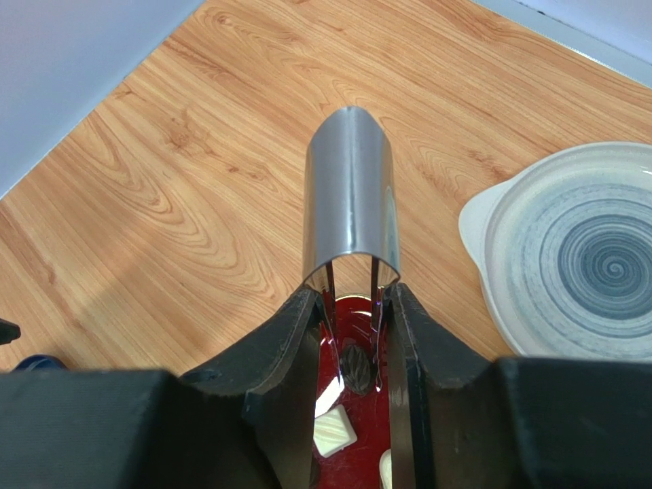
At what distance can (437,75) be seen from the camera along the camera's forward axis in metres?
0.386

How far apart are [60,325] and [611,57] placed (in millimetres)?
531

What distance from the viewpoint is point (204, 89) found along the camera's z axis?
1.439 ft

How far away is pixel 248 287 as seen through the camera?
14.24 inches

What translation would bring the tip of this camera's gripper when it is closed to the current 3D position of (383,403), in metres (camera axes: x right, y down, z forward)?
(0.033, 0.096, 0.159)

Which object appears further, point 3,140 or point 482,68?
point 3,140

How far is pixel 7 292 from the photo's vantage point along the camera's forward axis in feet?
1.354

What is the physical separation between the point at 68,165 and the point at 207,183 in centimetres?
15.5

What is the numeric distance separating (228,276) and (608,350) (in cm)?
28.7

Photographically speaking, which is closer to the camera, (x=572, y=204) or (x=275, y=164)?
(x=572, y=204)

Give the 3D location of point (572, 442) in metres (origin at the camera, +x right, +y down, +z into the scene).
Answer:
(0.017, 0.014, 0.030)

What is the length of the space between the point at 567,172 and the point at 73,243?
0.428 metres

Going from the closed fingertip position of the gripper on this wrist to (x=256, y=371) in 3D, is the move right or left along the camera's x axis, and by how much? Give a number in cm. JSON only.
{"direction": "left", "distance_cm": 2.0}

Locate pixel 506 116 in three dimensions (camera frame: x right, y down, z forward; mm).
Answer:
(153, -108, 359)

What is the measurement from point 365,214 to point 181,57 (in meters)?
0.416

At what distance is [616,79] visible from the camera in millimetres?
347

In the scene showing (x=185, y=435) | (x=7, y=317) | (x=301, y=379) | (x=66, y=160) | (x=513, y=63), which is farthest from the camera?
(x=66, y=160)

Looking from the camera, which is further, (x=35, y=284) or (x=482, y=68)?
(x=35, y=284)

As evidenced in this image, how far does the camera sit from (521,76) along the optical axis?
36.7 centimetres

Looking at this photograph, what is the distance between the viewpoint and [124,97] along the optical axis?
1.502ft

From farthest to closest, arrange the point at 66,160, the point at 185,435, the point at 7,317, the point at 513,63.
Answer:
the point at 66,160, the point at 7,317, the point at 513,63, the point at 185,435

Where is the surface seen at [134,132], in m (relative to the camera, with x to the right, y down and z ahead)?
(-0.188, -0.111, 0.441)

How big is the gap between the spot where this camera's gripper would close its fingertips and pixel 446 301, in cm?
19.4

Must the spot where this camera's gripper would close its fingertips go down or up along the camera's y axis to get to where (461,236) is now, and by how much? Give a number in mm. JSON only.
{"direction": "up", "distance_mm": 23}

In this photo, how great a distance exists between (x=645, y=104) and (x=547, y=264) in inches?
6.45

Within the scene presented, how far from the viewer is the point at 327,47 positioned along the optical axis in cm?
42.2

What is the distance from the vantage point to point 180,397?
4.2cm
